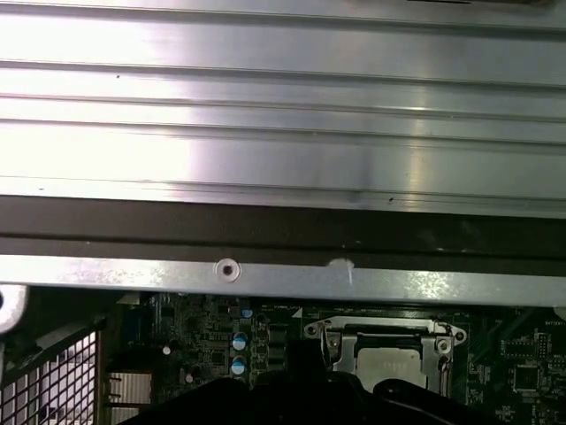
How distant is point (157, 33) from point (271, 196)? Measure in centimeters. 13.5 cm
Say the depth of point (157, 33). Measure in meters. 0.237 m
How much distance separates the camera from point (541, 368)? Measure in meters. 0.224 m
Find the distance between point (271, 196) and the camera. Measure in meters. 0.242 m
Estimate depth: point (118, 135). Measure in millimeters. 238 mm
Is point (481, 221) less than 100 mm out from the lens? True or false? True
